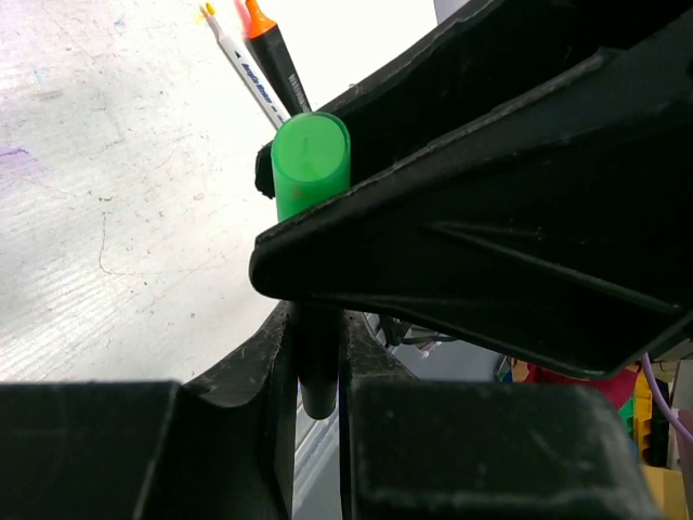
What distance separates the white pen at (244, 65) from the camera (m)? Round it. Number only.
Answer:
0.29
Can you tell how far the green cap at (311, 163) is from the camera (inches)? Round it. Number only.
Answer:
3
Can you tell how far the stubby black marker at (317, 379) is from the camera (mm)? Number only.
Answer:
122
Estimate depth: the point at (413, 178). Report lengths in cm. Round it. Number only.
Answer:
7
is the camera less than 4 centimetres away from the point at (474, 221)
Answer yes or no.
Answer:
No
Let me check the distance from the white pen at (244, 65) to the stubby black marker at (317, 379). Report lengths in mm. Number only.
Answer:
250
